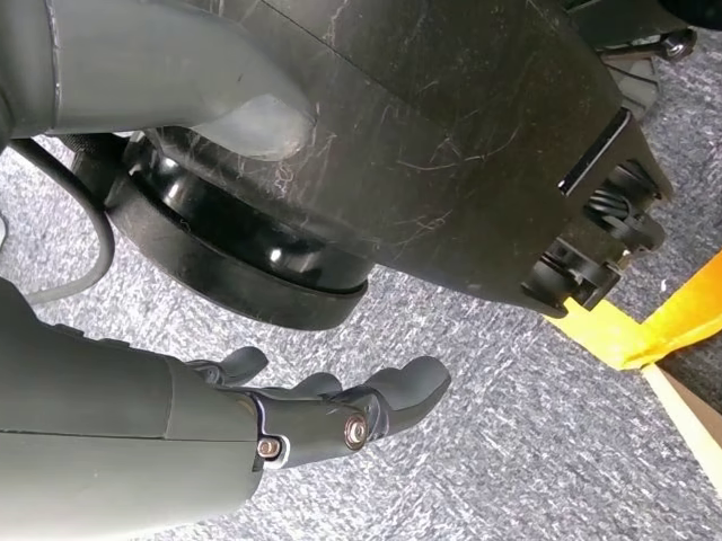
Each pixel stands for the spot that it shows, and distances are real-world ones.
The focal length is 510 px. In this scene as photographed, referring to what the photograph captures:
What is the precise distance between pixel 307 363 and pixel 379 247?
1.957 feet

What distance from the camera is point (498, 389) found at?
63.1cm

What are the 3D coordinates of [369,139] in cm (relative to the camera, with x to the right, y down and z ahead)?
(0.2, -3.7, 14.3)

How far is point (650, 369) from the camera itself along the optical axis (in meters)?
0.541

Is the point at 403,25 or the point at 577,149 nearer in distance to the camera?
the point at 403,25

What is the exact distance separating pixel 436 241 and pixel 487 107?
4.7 cm

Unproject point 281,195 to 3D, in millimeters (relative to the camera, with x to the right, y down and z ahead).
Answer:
(-23, -21, 142)

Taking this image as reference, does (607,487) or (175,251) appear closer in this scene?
(175,251)

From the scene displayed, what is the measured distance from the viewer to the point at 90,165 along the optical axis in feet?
0.520

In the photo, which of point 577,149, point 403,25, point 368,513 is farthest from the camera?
point 368,513

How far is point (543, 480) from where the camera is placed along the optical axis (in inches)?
24.14

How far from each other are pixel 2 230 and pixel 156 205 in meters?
1.024

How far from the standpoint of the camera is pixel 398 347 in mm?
682

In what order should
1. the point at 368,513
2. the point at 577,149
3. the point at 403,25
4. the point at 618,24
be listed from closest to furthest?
the point at 403,25 → the point at 577,149 → the point at 618,24 → the point at 368,513

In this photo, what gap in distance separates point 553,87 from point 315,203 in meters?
0.084

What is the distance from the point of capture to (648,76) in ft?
1.718

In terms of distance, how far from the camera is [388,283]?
683mm

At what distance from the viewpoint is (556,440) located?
604 mm

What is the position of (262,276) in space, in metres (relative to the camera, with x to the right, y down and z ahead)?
(-0.032, 0.002, 0.159)

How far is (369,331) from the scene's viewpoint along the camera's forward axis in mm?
699

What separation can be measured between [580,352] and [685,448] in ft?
0.442

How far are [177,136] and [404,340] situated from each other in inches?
22.42

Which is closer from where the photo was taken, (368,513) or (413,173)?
(413,173)
